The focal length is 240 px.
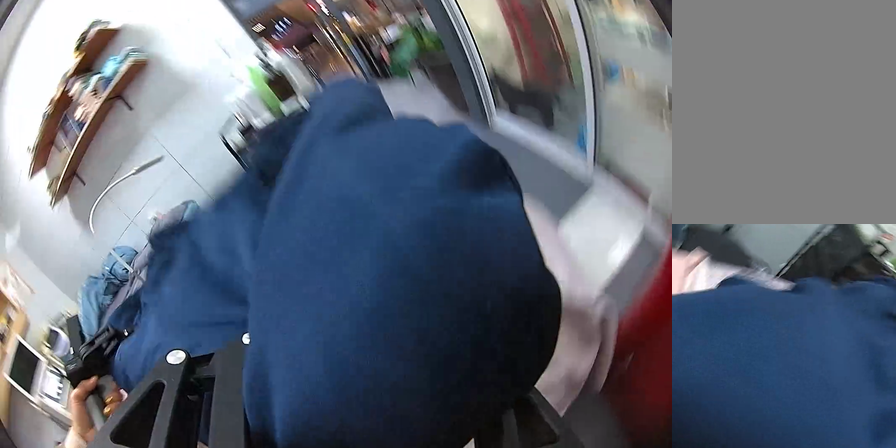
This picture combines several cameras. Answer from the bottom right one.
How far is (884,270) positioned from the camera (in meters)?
0.593

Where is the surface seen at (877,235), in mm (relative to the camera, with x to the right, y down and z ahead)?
(284, -314, 636)

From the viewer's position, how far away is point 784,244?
1118 mm

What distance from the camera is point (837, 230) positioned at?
0.803 metres

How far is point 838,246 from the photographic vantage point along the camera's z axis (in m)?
0.710

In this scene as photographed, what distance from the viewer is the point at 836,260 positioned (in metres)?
0.670

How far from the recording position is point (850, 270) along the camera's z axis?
0.618 meters

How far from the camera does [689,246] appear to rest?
2.455ft

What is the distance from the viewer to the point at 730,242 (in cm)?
95.1

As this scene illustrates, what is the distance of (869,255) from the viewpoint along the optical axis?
0.584m
